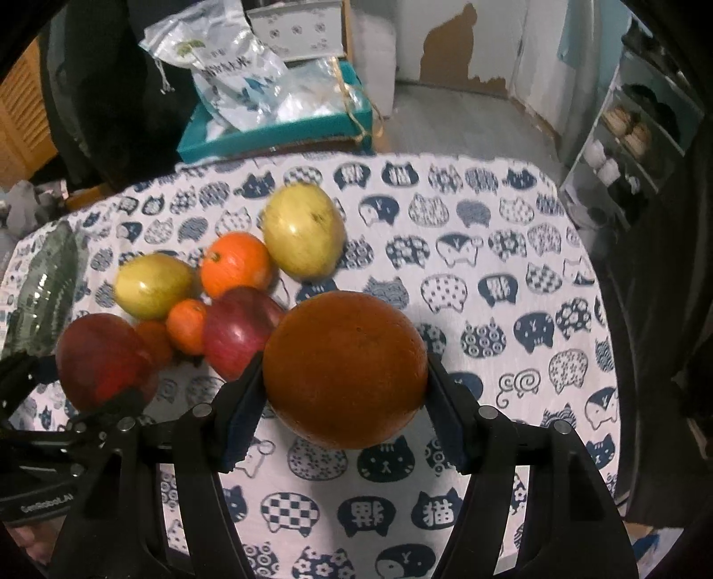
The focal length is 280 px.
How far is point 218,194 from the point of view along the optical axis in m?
0.28

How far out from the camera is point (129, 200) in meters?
0.28

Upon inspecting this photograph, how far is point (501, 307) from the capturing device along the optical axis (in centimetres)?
21.2

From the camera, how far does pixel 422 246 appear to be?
0.25m

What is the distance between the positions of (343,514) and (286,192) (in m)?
0.24

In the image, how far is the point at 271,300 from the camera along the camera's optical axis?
0.606ft

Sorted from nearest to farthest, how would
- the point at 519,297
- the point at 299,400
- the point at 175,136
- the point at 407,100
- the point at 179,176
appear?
the point at 299,400 < the point at 519,297 < the point at 179,176 < the point at 175,136 < the point at 407,100

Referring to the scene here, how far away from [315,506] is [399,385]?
0.14 meters

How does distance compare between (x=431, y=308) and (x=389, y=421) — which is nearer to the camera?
(x=389, y=421)

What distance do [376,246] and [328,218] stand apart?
0.07 metres

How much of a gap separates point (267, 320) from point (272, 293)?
7.5 cm

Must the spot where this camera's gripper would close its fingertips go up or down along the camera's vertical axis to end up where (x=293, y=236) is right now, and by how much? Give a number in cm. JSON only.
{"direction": "up", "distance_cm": 7.4}

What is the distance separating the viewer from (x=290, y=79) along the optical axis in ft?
1.22

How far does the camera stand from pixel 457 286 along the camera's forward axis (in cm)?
23.0

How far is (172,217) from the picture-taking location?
0.915ft

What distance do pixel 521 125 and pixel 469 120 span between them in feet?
1.11

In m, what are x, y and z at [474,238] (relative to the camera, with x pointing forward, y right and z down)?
(0.247, 0.128, -0.049)

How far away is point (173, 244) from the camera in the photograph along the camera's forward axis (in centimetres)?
26.5

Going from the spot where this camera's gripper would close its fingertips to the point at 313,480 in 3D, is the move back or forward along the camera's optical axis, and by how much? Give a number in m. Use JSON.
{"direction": "forward", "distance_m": 0.031}

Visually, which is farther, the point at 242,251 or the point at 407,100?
the point at 407,100

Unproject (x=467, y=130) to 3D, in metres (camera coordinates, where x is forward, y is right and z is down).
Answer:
(0.964, 0.531, -0.685)

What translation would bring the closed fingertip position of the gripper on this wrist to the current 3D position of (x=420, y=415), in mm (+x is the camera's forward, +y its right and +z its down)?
(55, 55, 58)

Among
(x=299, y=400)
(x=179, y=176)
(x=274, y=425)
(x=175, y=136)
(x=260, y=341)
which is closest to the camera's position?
(x=299, y=400)

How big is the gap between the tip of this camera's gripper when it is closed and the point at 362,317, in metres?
0.04

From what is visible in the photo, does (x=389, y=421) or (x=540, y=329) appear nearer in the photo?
(x=389, y=421)

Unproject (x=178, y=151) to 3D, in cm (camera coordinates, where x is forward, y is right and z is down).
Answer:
(37.7, -29.2, -24.2)

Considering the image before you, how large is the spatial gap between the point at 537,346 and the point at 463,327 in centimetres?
7.2
